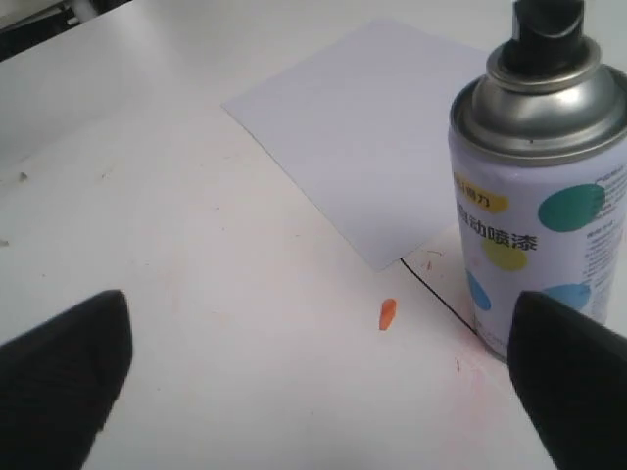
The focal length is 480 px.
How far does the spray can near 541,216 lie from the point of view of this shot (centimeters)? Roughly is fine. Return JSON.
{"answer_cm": 16}

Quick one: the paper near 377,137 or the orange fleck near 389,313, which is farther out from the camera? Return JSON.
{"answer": "paper"}

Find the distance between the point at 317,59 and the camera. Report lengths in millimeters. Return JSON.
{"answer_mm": 530}

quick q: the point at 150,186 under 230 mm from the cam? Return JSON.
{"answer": false}

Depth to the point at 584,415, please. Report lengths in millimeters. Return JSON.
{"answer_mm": 84}

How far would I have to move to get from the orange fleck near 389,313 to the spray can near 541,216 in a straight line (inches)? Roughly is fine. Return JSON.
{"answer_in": 5}

